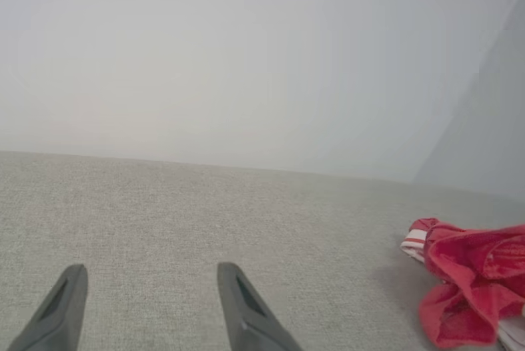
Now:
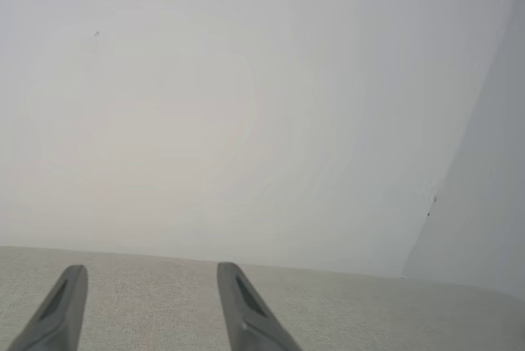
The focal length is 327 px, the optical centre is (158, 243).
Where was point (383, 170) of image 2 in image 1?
[414, 48]
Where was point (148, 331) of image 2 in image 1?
[106, 255]
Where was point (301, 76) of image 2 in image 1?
out of view
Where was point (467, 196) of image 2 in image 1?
[503, 87]
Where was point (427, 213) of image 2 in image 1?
[454, 108]
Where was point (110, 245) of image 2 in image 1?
[73, 148]
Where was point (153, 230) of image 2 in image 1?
[126, 128]
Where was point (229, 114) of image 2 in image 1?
out of view
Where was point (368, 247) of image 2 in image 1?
[381, 149]
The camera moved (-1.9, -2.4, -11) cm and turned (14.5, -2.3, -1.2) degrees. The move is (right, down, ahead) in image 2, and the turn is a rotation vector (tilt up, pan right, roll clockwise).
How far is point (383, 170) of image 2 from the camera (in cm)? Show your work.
Same point in image 1: (414, 48)
Lens distortion: too large to triangulate
Depth by eye ≈ 69.1 cm
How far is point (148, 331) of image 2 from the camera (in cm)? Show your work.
Same point in image 1: (106, 255)
Lens distortion: small
Without the rotation = (106, 255) rotated by (-14.5, 2.3, 1.2) degrees = (116, 339)
Disparity in x = 116 - 148 = -32 px
Pixels from centre = 116 - 158 = -42 px
Depth = (focal length · move right - pixels from centre · move ahead) / disparity = (327 · (-1.9) - (-42) · (-11)) / (-32) = (-621.3 - 462) / (-32) = -1083.3 / (-32) = 33.9 cm
